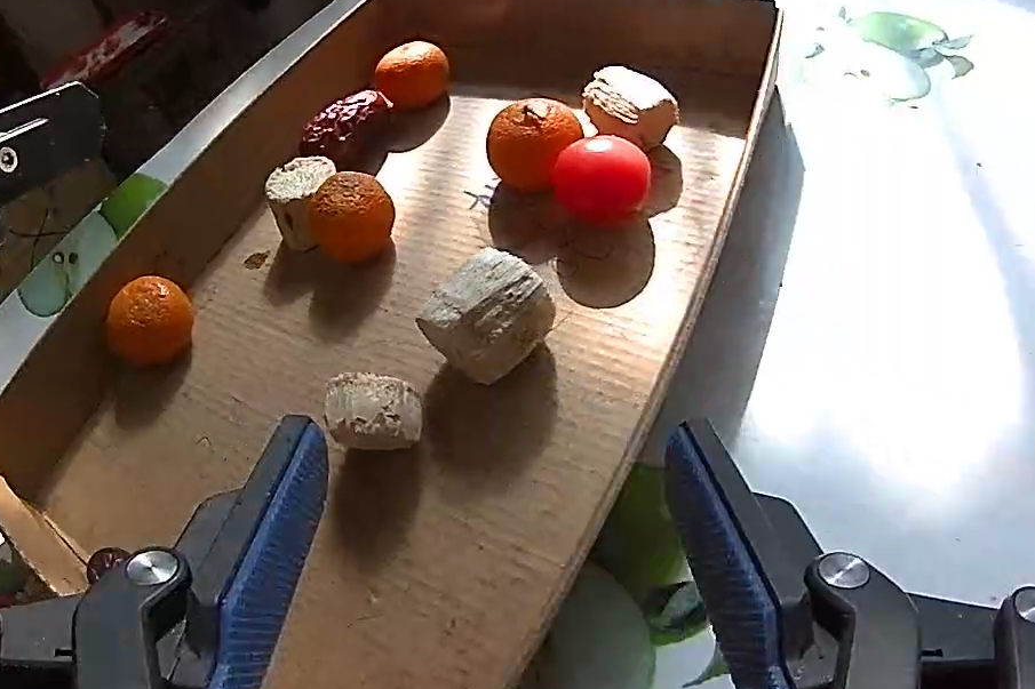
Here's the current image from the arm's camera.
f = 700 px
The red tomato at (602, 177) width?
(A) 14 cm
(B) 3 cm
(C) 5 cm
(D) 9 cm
B
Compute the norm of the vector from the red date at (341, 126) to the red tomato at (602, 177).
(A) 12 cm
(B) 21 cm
A
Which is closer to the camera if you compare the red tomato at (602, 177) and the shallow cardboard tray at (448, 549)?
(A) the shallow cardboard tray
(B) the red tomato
A
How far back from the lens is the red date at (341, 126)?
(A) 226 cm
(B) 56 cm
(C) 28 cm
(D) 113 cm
C
